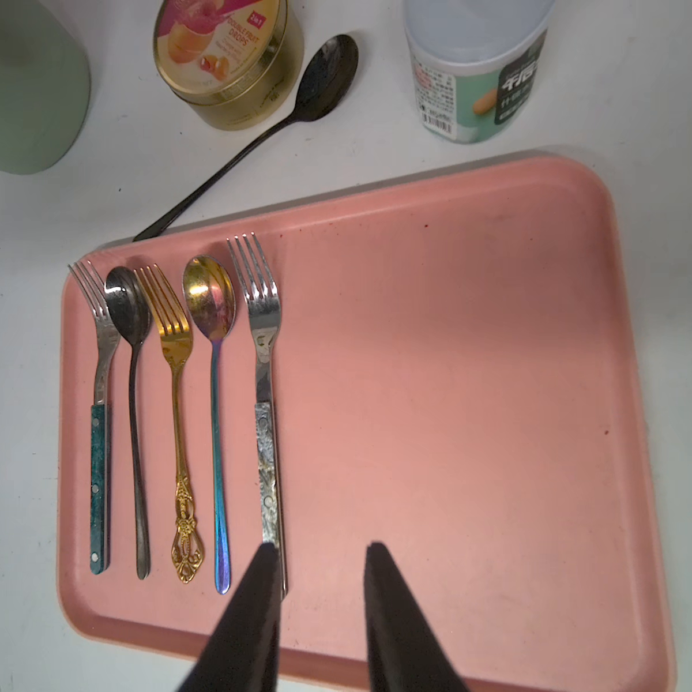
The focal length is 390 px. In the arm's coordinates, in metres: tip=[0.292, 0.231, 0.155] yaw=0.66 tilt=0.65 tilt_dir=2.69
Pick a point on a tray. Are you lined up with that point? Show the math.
Tray: at (458, 399)
Where the gripper would land if lowered vertically: (399, 462)
Gap right in the picture ≈ 0.035 m
Gap up in the picture ≈ 0.035 m
Picture right, in the arm's axes = (cos(yaw), sin(yaw)) = (cos(0.66), sin(0.66)) = (0.790, 0.613)
Picture up, in the arm's axes = (-sin(yaw), cos(yaw)) = (-0.613, 0.790)
Move = gap right × picture right + gap up × picture up = 0.035 × (0.790, 0.613) + 0.035 × (-0.613, 0.790) = (0.006, 0.049) m
Goal = tip + move = (0.292, 0.231) + (0.006, 0.049) = (0.298, 0.280) m
Length of the move = √(0.006² + 0.049²) = 0.049 m
Lined up (within 0.02 m)? 0.049 ≥ 0.02, so no
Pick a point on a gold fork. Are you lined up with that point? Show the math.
Gold fork: at (166, 306)
Where the gripper would land if lowered vertically: (399, 462)
Gap right in the picture ≈ -0.165 m
Gap up in the picture ≈ 0.095 m
Picture right, in the arm's axes = (cos(yaw), sin(yaw)) = (cos(0.66), sin(0.66)) = (0.790, 0.613)
Picture up, in the arm's axes = (-sin(yaw), cos(yaw)) = (-0.613, 0.790)
Move = gap right × picture right + gap up × picture up = -0.165 × (0.790, 0.613) + 0.095 × (-0.613, 0.790) = (-0.189, -0.026) m
Goal = tip + move = (0.292, 0.231) + (-0.189, -0.026) = (0.103, 0.205) m
Length of the move = √((-0.189)² + (-0.026)²) = 0.191 m
Lined up (within 0.02 m)? 0.191 ≥ 0.02, so no
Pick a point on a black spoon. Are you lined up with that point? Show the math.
Black spoon: at (331, 68)
Where the gripper would land if lowered vertically: (399, 462)
Gap right in the picture ≈ -0.036 m
Gap up in the picture ≈ 0.231 m
Picture right, in the arm's axes = (cos(yaw), sin(yaw)) = (cos(0.66), sin(0.66)) = (0.790, 0.613)
Picture up, in the arm's axes = (-sin(yaw), cos(yaw)) = (-0.613, 0.790)
Move = gap right × picture right + gap up × picture up = -0.036 × (0.790, 0.613) + 0.231 × (-0.613, 0.790) = (-0.170, 0.160) m
Goal = tip + move = (0.292, 0.231) + (-0.170, 0.160) = (0.122, 0.391) m
Length of the move = √((-0.170)² + 0.160²) = 0.233 m
Lined up (within 0.02 m)? 0.233 ≥ 0.02, so no
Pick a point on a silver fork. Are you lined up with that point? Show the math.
Silver fork: at (82, 267)
Where the gripper would land if lowered vertically: (399, 462)
Gap right in the picture ≈ -0.240 m
Gap up in the picture ≈ 0.127 m
Picture right, in the arm's axes = (cos(yaw), sin(yaw)) = (cos(0.66), sin(0.66)) = (0.790, 0.613)
Picture up, in the arm's axes = (-sin(yaw), cos(yaw)) = (-0.613, 0.790)
Move = gap right × picture right + gap up × picture up = -0.240 × (0.790, 0.613) + 0.127 × (-0.613, 0.790) = (-0.267, -0.047) m
Goal = tip + move = (0.292, 0.231) + (-0.267, -0.047) = (0.025, 0.184) m
Length of the move = √((-0.267)² + (-0.047)²) = 0.271 m
Lined up (within 0.02 m)? 0.271 ≥ 0.02, so no
